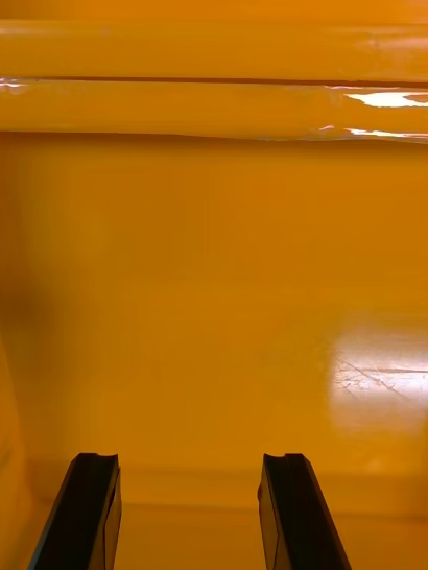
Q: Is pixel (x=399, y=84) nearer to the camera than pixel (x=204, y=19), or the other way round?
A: pixel (x=399, y=84)
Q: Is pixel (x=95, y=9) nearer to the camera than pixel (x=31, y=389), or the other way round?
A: pixel (x=95, y=9)
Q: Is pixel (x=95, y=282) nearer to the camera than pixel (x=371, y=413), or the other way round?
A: pixel (x=95, y=282)
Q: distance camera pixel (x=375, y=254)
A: 0.21 m
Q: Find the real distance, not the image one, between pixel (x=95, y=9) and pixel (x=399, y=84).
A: 0.12 m
